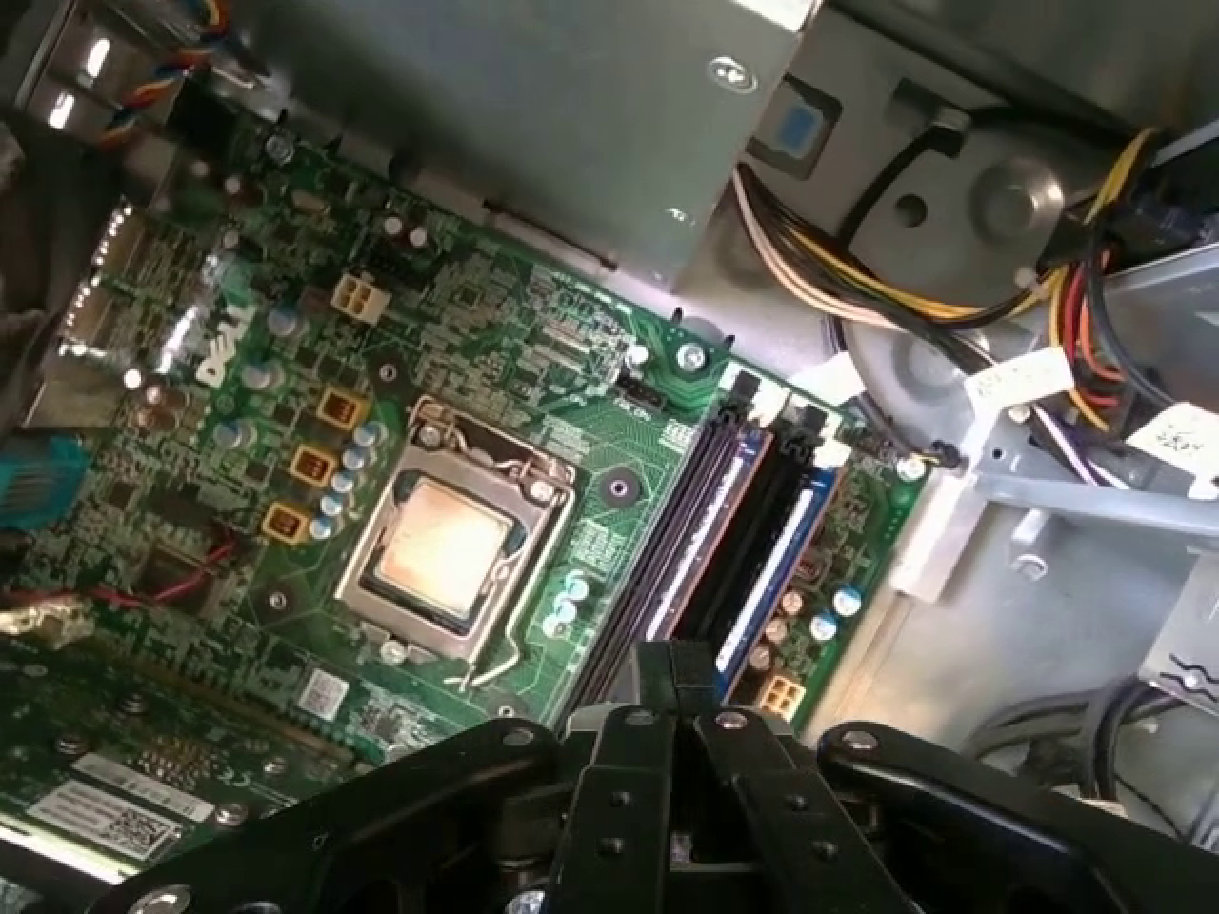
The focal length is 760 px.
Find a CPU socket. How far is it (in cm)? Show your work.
Position in the image: (463, 532)
Opposite edges: (410, 642), (505, 434)
Size in the image = sqrt((505 - 410)^2 + (642 - 434)^2) = 229 px
Physical size: about 6.7 cm
Depth = focal length * physical size / size in the image = 760 * 6.7 / 229 = 22.2 cm
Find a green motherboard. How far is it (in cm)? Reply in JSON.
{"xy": [315, 353], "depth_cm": 21.8}
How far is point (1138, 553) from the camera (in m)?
0.241
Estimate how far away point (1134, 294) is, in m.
0.173
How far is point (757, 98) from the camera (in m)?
0.092
